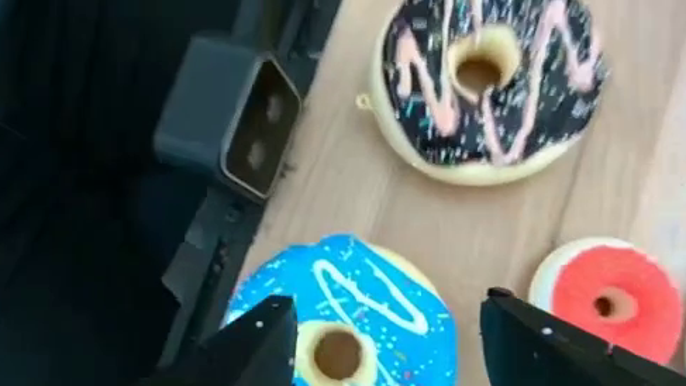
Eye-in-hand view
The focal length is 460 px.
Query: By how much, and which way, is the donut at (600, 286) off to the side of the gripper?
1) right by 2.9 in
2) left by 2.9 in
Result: 1) right by 2.9 in
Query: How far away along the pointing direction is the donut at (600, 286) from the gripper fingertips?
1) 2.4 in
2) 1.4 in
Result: 2) 1.4 in
